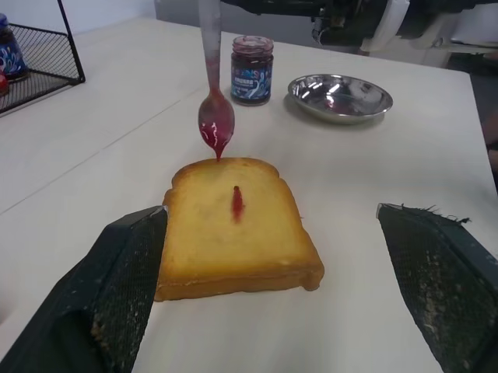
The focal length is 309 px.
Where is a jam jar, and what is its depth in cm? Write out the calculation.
Location: (252, 68)
Edges: (251, 104), (252, 36)
Apparent size = √((252 − 251)² + (104 − 36)²) = 68 px
Real size ≈ 8.8 cm
Depth = focal length × real size ÷ apparent size = 309 × 8.8 ÷ 68 = 40.0 cm
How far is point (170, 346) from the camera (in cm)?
17.8
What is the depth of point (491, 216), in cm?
27.1
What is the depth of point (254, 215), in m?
0.226
